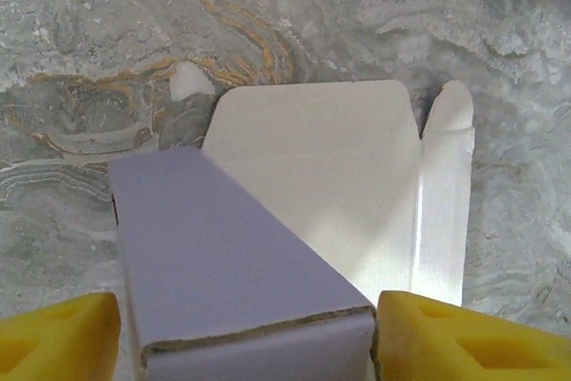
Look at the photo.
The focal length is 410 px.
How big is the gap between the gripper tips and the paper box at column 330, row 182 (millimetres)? 149
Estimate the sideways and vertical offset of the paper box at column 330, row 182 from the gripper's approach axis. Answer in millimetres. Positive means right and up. 48, -39
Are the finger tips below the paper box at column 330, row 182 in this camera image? yes
